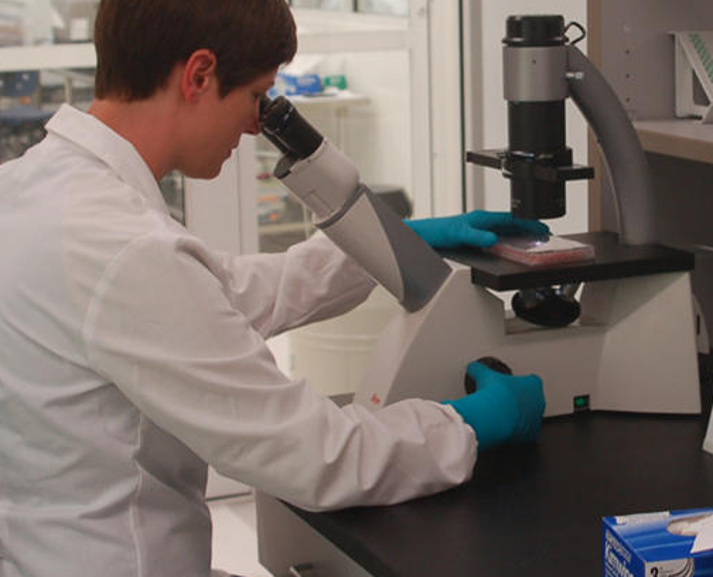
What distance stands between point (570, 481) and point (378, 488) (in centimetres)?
23

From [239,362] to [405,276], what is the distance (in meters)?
0.32

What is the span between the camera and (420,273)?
134cm

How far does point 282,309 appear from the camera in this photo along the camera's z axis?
60.7 inches

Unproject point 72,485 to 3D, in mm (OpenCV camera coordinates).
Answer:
(-278, 193, 1089)

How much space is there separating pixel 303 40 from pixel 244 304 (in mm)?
1736

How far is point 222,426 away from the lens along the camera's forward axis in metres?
1.07

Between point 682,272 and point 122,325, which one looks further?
point 682,272

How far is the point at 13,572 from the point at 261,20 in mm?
617

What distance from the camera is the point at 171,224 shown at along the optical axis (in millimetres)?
1122

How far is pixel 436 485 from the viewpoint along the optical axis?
121 cm

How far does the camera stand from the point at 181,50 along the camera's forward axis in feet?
3.81

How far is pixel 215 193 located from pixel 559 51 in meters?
1.68

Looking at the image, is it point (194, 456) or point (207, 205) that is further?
point (207, 205)

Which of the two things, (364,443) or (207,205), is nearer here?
(364,443)

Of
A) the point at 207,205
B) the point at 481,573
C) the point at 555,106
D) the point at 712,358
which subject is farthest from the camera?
the point at 207,205

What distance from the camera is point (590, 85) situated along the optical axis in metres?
1.39

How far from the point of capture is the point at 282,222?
3136mm

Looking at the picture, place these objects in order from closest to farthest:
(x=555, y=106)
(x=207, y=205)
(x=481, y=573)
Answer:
(x=481, y=573), (x=555, y=106), (x=207, y=205)

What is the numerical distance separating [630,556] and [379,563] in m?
0.28

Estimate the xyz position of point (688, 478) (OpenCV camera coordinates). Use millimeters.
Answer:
(371, 213, 1238)

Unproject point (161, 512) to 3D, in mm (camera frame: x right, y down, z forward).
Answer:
(-198, 229, 1135)

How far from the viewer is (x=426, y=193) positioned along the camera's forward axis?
333cm
